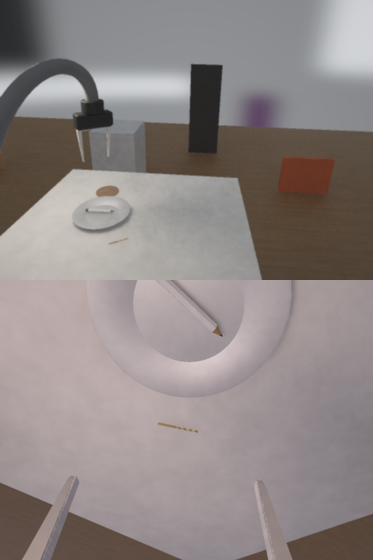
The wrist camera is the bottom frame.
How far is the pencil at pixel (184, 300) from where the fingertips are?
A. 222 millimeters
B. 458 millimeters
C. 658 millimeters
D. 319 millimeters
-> A. 222 millimeters
